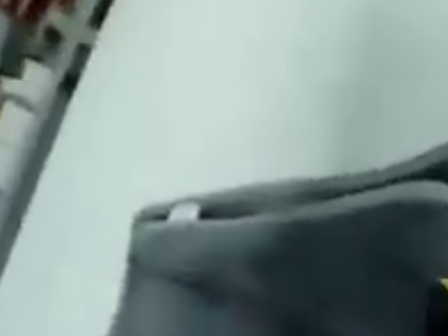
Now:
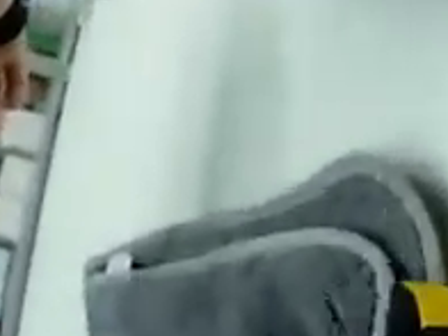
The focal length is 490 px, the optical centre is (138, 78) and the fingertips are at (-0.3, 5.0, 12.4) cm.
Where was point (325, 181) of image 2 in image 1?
[427, 160]
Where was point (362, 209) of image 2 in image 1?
out of view
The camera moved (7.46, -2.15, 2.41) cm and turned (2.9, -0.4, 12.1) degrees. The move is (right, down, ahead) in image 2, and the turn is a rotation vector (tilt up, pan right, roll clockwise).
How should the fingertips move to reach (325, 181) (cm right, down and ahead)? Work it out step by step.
In image 1: (427, 160)
Lens distortion: too large to triangulate
Depth by eye ≈ 16.9 cm
Right of the camera ≈ 6.9 cm
Down from the camera ≈ 3.8 cm
From the fingertips = (right, down, depth) − fingertips = (6.9, 3.8, 16.9) − (-0.3, 5.0, 12.4) = (7.2, -1.2, 4.5) cm
Between the fingers? no
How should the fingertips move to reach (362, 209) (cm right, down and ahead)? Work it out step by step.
In image 1: out of view, so can't triangulate
Depth by eye ≈ 14.6 cm
Right of the camera ≈ 7.4 cm
Down from the camera ≈ 4.3 cm
From the fingertips = (right, down, depth) − fingertips = (7.4, 4.3, 14.6) − (-0.3, 5.0, 12.4) = (7.7, -0.7, 2.2) cm
Between the fingers? no
